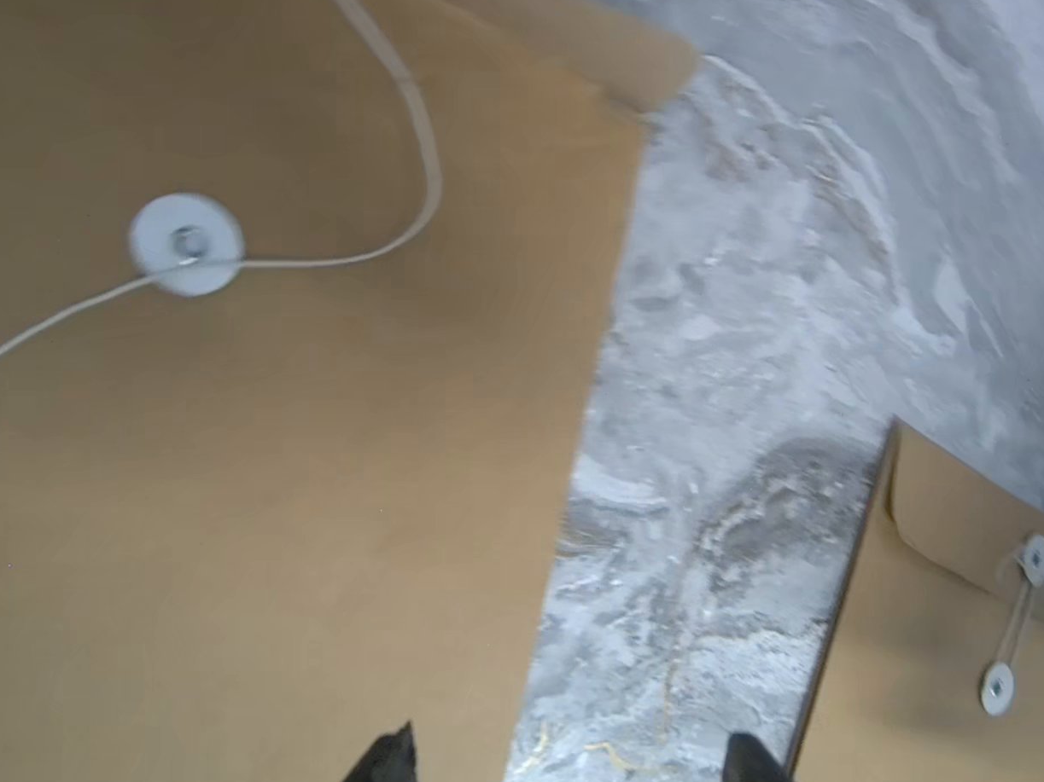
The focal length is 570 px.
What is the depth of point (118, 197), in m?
0.145
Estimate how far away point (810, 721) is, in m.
0.247
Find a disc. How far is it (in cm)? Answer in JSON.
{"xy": [186, 244], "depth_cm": 15.1}
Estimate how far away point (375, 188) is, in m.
0.167
